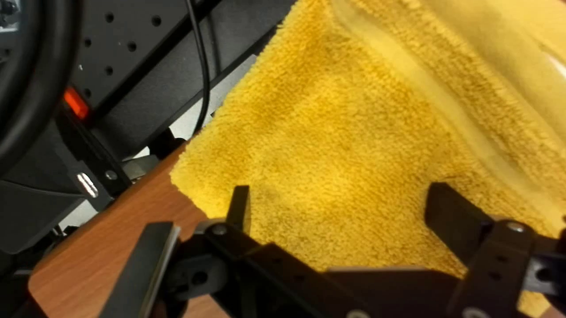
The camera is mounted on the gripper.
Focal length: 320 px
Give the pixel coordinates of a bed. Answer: not found
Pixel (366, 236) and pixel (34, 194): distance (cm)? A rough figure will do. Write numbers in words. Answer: twenty-seven centimetres
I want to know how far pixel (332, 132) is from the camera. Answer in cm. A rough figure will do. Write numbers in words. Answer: seventeen centimetres
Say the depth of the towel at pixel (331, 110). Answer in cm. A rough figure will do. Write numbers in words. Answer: seventeen centimetres
